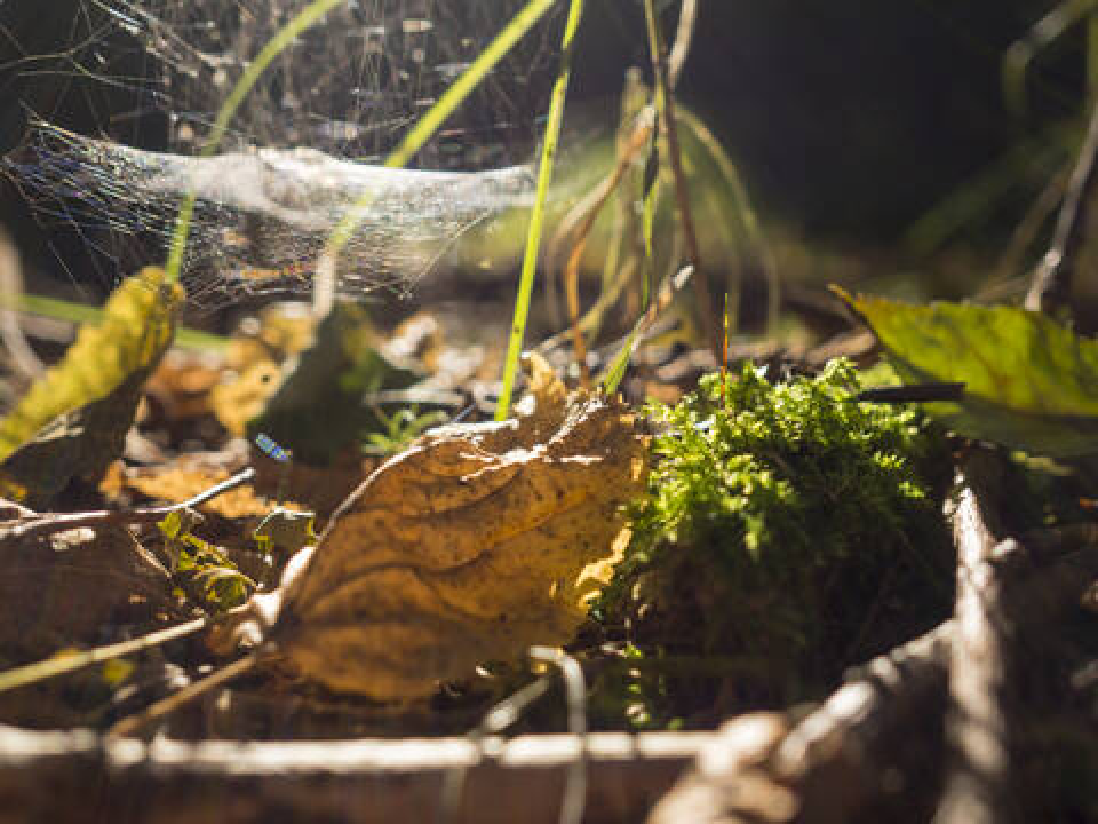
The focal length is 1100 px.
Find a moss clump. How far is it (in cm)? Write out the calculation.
Location: (778, 541)
Edges: (637, 715), (902, 408)
Size in pixels = sqrt((902 - 637)^2 + (715 - 408)^2) = 406 px
True size: about 6.3 cm
Depth = focal length * true size / size in pixels = 1100 * 6.3 / 406 = 17.1 cm
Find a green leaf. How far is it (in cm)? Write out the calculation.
Location: (332, 390)
Edges: (291, 449), (371, 333)
Size in pixels = sqrt((371 - 291)^2 + (449 - 333)^2) = 141 px
True size: about 3.3 cm
Depth = focal length * true size / size in pixels = 1100 * 3.3 / 141 = 25.7 cm
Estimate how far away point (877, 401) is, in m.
0.19
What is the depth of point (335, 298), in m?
0.27
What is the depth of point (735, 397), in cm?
19.7
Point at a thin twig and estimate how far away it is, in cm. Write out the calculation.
Location: (186, 696)
Edges: (110, 735), (261, 653)
Size in pixels = sqrt((261 - 110)^2 + (735 - 653)^2) = 172 px
True size: about 2.2 cm
Depth = focal length * true size / size in pixels = 1100 * 2.2 / 172 = 14.1 cm
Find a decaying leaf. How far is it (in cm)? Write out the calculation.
Location: (460, 550)
Edges: (282, 660), (639, 436)
Size in pixels = sqrt((639 - 282)^2 + (660 - 436)^2) = 421 px
True size: about 6.6 cm
Depth = focal length * true size / size in pixels = 1100 * 6.6 / 421 = 17.2 cm
